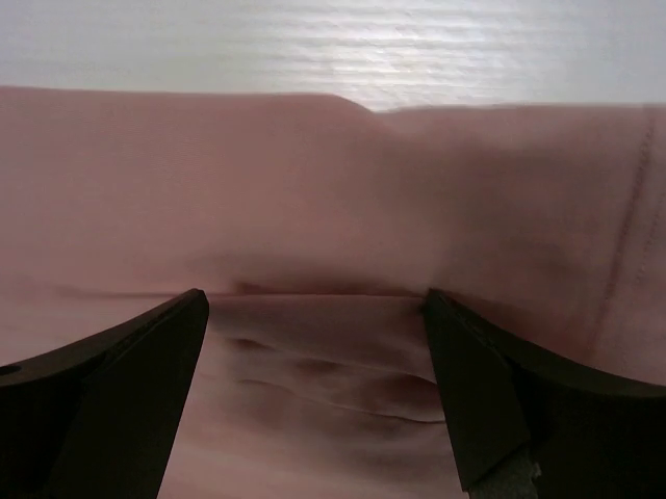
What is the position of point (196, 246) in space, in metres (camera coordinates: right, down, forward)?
(-0.056, -0.004, 0.166)

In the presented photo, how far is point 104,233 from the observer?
177mm

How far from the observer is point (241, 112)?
14.9 centimetres

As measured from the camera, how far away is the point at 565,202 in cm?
12.7

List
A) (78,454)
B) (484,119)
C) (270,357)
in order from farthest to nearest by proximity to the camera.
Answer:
(270,357)
(484,119)
(78,454)

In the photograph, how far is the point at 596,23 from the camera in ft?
0.376

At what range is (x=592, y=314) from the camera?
0.446 ft

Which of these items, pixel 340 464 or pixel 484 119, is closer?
pixel 484 119

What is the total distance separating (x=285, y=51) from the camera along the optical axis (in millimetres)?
138

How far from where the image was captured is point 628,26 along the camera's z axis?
11.3 centimetres

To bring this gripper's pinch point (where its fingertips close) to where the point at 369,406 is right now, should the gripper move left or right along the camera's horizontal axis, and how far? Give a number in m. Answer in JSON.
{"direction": "right", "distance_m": 0.021}

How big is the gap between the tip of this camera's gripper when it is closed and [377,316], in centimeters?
2.3

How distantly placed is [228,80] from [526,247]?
0.119 meters

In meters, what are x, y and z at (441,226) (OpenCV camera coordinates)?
(0.037, -0.010, 0.138)

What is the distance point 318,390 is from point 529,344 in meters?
0.099

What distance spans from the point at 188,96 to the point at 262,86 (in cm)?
3.0

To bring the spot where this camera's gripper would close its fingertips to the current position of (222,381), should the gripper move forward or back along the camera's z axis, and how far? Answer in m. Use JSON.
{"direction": "forward", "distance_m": 0.035}

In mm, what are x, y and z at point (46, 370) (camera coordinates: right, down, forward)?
(-53, 21, 74)

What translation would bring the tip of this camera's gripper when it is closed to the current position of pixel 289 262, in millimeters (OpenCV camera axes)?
(-10, -14, 6)

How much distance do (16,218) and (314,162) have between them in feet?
0.495

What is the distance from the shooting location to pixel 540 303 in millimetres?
139

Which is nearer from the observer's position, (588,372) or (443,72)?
(588,372)

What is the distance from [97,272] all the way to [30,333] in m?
0.066

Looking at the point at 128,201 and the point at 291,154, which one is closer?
the point at 291,154

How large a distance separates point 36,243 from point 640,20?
0.246m

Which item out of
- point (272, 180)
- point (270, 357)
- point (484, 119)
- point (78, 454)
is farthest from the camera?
point (270, 357)

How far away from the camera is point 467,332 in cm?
10.6
